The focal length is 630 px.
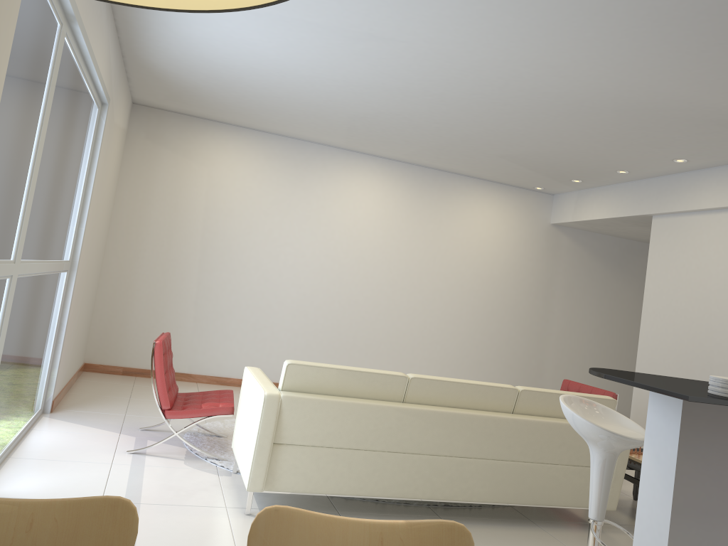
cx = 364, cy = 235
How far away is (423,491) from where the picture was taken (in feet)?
13.0

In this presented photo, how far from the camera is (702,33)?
3727 mm

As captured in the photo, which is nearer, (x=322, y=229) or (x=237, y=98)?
(x=237, y=98)

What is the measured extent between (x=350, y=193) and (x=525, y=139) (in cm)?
256

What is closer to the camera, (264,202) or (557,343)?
(264,202)

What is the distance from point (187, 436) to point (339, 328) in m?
3.26

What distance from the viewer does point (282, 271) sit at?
26.1 ft

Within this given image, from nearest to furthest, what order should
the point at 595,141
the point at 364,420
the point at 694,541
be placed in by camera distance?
the point at 694,541 → the point at 364,420 → the point at 595,141

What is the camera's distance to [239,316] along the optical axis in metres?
7.78

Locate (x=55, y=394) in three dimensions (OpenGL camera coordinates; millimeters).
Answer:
(-2637, -1361, -5385)

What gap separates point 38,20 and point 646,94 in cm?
413

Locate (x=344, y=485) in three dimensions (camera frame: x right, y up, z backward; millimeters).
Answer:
(-118, -1509, -3808)

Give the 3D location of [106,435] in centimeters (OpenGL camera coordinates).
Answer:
(-198, -154, -485)

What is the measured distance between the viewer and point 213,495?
154 inches

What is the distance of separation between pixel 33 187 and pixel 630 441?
3345 millimetres

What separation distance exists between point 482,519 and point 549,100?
3297 millimetres

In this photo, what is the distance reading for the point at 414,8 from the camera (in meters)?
3.97

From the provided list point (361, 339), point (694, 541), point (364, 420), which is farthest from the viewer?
point (361, 339)

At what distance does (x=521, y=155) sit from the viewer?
23.7 feet

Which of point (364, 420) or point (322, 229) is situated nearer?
point (364, 420)

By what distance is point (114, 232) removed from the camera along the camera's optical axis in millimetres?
7391

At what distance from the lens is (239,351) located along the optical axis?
7768 mm

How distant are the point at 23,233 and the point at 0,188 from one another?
61 centimetres
